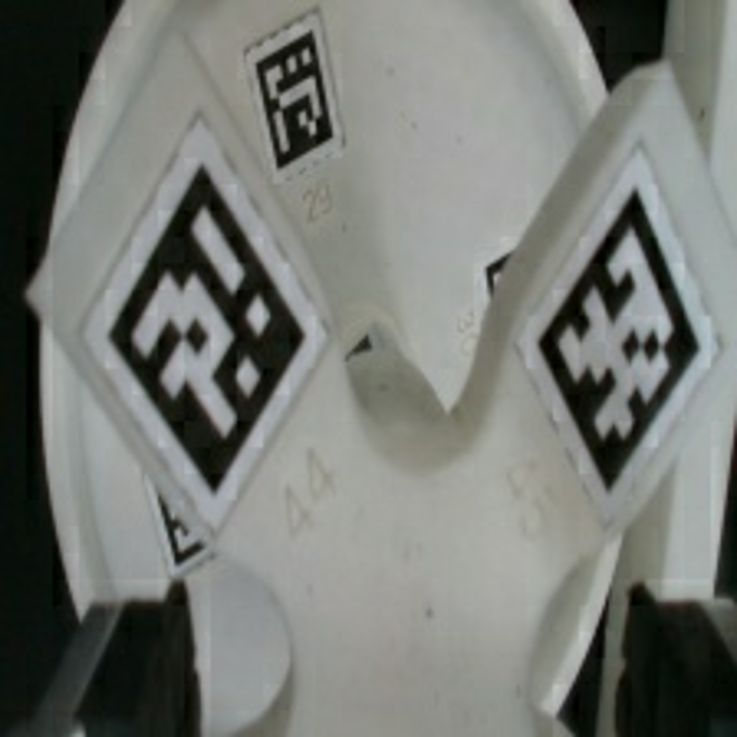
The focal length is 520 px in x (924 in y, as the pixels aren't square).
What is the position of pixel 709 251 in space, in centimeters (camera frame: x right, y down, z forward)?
(5.3, -1.0, 8.2)

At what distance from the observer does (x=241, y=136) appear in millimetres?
73

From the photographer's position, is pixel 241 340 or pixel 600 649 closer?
pixel 241 340

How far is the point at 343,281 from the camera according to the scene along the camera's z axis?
0.18 m

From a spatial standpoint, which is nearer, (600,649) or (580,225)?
(580,225)

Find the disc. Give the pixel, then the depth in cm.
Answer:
(429, 67), 17.7 cm

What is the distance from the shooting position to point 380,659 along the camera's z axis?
3.37 inches

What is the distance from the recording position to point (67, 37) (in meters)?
0.17

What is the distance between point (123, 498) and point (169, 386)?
0.12 meters

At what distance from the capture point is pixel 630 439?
8.5cm

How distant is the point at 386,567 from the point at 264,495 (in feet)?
0.07

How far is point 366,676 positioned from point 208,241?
4.6cm

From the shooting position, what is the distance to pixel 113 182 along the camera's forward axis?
0.07 metres

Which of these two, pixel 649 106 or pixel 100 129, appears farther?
pixel 100 129

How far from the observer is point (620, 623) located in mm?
204

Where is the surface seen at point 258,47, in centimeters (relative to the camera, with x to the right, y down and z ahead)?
(-3.7, -5.7, 16.9)

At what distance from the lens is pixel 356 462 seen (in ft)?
0.27
